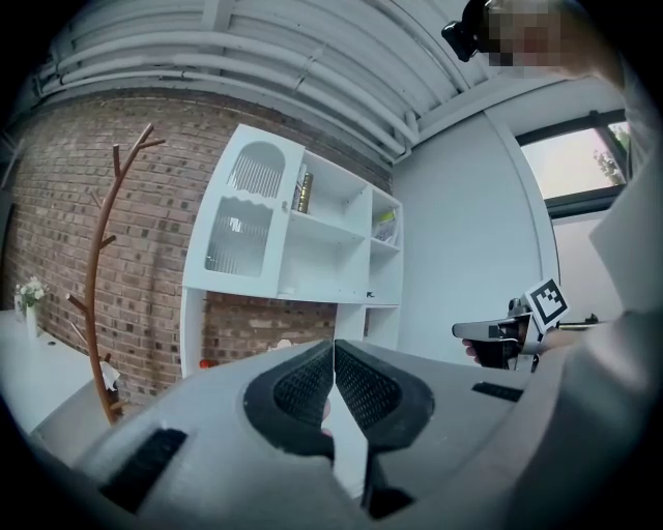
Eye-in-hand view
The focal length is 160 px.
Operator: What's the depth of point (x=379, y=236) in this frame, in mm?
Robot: 1008
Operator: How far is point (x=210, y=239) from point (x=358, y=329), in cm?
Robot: 70.1
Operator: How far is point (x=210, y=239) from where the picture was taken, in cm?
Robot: 40.9
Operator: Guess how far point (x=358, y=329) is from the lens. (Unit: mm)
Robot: 705
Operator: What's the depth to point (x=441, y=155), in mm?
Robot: 1042
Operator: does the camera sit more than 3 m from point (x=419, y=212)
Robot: No.
